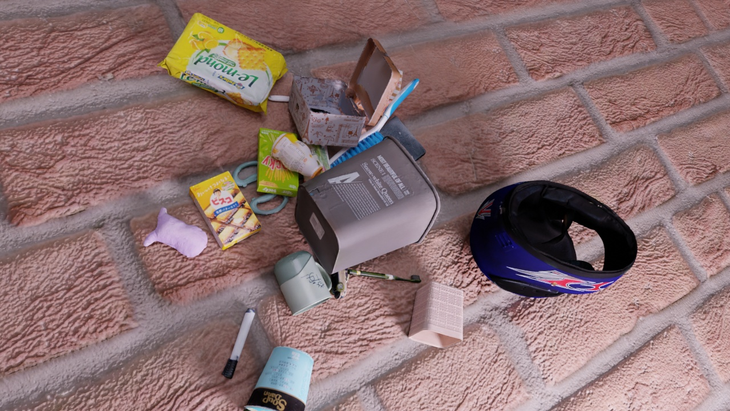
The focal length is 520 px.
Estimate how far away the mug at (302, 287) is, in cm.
102.9
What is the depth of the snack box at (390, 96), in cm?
126.8
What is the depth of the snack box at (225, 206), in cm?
104.8
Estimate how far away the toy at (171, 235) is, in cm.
99.3
